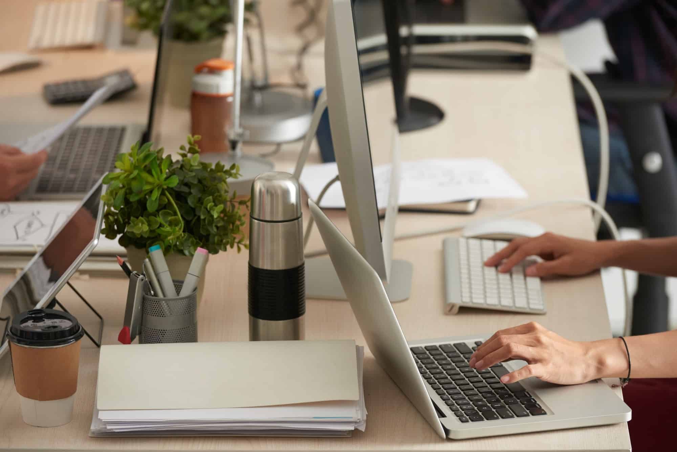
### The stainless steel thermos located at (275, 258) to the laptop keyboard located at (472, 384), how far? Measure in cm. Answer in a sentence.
The estimated distance from the laptop keyboard located at (472, 384) to the stainless steel thermos located at (275, 258) is 29.4 cm.

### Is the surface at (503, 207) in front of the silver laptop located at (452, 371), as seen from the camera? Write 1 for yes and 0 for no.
0

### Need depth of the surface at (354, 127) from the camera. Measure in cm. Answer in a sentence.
From where the picture was taken, the surface at (354, 127) is about 148.2 cm away.

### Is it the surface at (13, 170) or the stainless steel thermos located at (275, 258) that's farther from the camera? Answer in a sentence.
Of the two, the surface at (13, 170) and the stainless steel thermos located at (275, 258), the farther is the surface at (13, 170).

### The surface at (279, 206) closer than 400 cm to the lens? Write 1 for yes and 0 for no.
1

